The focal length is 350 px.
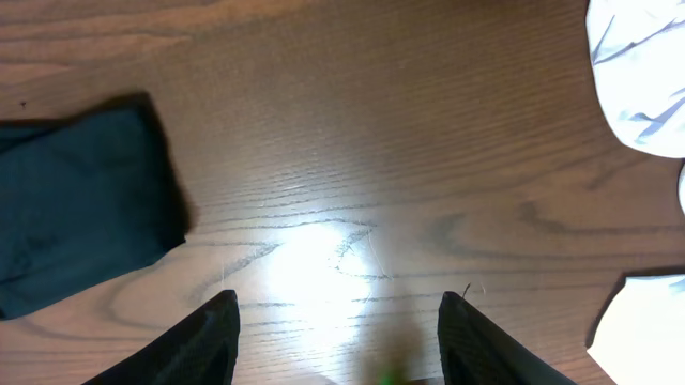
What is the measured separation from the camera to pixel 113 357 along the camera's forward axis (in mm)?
358

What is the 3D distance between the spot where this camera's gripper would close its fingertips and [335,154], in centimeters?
20.1

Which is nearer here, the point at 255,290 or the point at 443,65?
the point at 443,65

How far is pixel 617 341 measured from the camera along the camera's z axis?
0.995 feet

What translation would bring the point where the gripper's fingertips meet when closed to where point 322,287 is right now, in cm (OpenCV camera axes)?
(-1.5, 5.3, 22.3)

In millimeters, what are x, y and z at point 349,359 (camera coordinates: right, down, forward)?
(10, 164, 336)

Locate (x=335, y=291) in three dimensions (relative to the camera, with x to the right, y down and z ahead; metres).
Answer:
(-0.003, 0.092, 0.318)

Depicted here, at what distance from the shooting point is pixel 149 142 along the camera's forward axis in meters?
0.28

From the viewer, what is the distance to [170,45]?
0.27 m

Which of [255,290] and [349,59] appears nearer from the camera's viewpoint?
[349,59]

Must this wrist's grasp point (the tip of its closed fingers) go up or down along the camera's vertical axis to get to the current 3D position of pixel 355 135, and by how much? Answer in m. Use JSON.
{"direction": "up", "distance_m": 0.080}

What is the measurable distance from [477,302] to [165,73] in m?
0.33

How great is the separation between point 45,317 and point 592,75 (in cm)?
54.0

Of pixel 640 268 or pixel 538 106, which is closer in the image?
pixel 538 106

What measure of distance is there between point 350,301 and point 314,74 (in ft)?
0.66

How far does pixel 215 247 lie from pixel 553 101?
1.000ft

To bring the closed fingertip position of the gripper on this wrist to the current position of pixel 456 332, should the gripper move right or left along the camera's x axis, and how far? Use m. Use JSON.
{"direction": "right", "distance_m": 0.028}

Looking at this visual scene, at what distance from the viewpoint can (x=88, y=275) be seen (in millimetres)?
287

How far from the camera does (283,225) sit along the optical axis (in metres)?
0.30

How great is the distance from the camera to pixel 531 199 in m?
0.28

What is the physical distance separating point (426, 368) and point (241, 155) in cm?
26.4

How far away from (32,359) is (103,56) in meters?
0.33

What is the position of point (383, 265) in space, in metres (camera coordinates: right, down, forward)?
(0.039, 0.066, 0.308)

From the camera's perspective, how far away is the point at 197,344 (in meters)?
0.07

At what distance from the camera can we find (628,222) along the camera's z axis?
0.28 m
